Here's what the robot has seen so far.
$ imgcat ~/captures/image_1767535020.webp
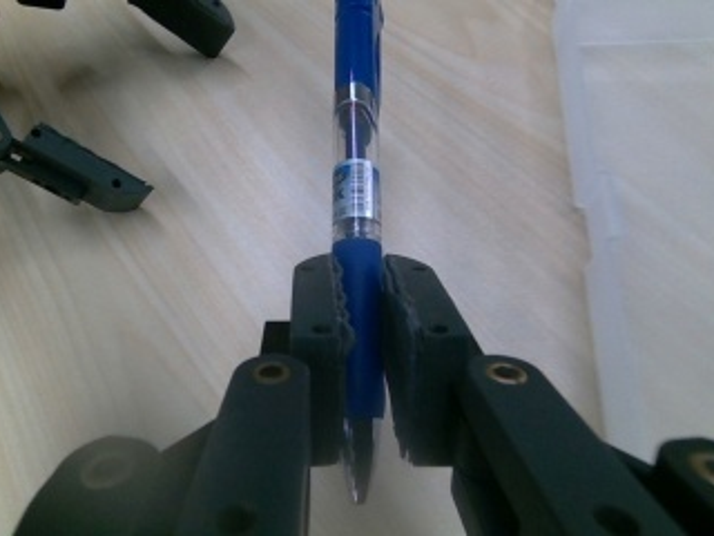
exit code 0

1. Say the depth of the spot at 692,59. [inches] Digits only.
7.4
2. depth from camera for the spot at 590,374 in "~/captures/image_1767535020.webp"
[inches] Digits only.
5.5
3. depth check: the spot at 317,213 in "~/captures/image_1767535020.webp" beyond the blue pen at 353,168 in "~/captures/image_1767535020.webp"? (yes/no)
yes
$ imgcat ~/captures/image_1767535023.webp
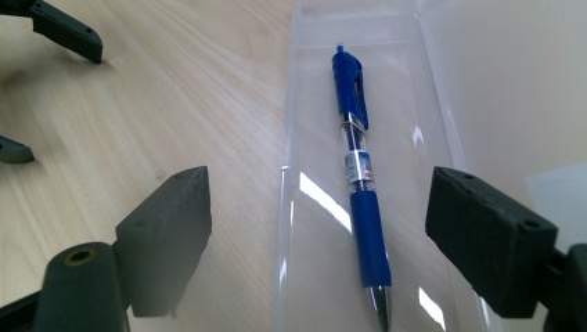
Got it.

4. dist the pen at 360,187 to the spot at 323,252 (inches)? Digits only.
1.3
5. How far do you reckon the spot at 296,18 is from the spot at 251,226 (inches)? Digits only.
5.8
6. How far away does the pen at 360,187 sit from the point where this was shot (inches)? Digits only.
5.2
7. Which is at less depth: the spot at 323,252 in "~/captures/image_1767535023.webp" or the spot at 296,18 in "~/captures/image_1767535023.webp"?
spot at 323,252 in "~/captures/image_1767535023.webp"
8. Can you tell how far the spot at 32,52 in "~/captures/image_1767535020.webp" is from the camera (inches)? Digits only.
8.6
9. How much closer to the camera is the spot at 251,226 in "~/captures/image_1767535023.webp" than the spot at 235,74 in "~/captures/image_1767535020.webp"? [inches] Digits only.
2.3
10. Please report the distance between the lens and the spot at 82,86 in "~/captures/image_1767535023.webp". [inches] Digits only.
7.9
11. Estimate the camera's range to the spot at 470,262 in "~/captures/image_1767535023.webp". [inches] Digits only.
3.0
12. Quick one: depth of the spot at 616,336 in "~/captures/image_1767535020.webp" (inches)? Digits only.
5.7
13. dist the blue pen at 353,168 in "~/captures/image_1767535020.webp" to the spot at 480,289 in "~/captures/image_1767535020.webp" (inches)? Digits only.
2.8
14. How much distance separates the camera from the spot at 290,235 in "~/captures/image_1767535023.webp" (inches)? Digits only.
5.4
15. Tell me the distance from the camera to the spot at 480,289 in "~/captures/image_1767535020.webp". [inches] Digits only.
6.0
